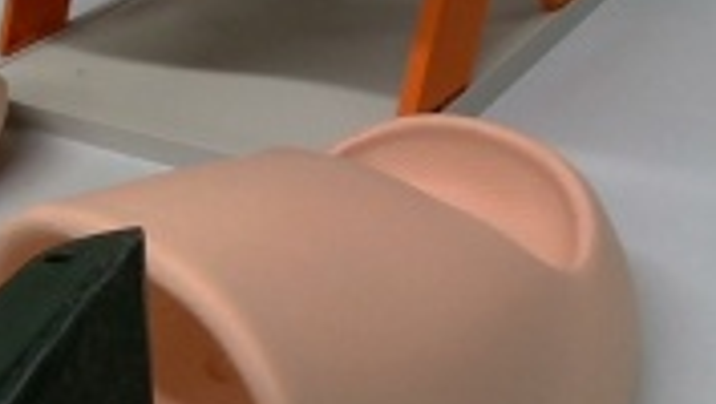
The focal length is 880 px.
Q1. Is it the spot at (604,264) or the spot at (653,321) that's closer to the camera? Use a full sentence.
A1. Comparing the spot at (604,264) and the spot at (653,321), the smaller distance from the camera belongs to the spot at (604,264).

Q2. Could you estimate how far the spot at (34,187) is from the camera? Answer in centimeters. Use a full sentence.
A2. The camera sees the spot at (34,187) at a depth of 33.4 cm.

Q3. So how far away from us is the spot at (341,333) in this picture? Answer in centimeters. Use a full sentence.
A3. In camera coordinates, the spot at (341,333) has a depth of 12.9 cm.

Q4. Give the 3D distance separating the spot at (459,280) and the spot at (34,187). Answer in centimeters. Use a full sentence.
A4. The actual distance between the spot at (459,280) and the spot at (34,187) is close to 22.9 cm.

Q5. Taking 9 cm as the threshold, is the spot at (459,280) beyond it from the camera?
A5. yes

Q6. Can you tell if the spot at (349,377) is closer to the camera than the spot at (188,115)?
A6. yes

